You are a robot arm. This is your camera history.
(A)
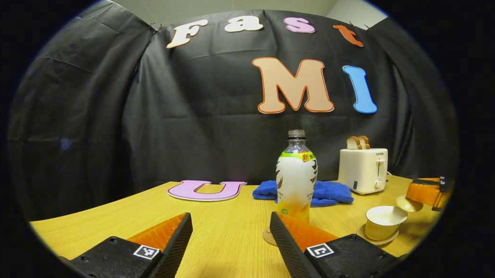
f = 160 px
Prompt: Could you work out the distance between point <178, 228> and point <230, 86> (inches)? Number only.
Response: 28.4

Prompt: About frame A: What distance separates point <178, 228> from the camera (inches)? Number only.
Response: 3.5

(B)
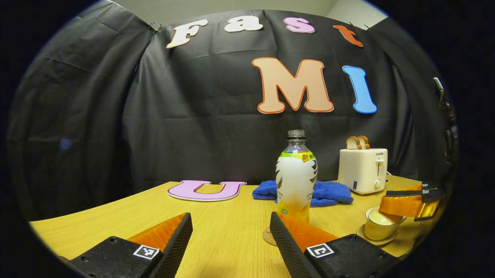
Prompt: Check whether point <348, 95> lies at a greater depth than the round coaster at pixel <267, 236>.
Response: Yes.

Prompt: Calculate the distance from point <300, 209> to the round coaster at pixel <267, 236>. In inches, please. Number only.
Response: 3.5

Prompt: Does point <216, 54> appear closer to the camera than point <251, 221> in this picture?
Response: No.

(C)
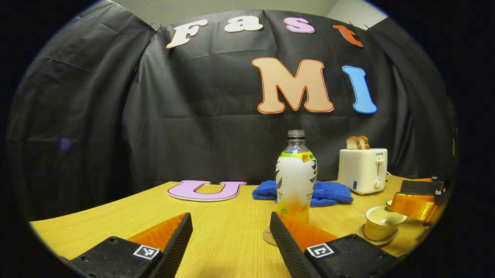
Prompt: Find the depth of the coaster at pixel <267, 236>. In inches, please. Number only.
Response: 8.6

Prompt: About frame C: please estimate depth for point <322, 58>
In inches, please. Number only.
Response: 26.9

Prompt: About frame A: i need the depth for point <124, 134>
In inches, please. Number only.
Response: 26.6

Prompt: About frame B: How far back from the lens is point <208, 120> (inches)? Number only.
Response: 28.2

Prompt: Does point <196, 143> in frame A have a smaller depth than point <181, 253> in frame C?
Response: No.

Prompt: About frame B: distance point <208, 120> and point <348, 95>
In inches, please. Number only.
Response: 30.1

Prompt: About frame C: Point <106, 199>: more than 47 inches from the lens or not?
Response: No.

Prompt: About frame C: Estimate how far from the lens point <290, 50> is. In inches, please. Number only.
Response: 27.3

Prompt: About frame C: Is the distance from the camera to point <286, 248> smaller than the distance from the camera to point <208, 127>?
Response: Yes.

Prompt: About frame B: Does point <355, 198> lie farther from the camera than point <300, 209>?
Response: Yes.

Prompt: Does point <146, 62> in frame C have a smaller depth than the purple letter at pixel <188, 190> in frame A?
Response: No.

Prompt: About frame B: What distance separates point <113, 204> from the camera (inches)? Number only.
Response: 11.8

